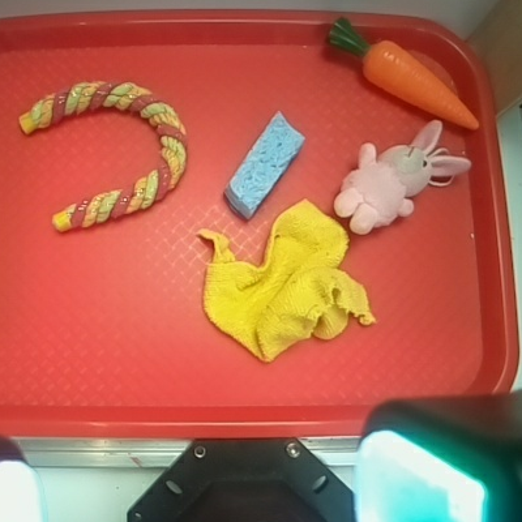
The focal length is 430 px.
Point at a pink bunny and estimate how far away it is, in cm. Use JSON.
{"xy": [392, 183], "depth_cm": 26.9}
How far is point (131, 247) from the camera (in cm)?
29.4
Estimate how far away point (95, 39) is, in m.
0.308
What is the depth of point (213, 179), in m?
0.299
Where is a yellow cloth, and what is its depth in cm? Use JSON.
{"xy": [289, 285], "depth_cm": 25.4}
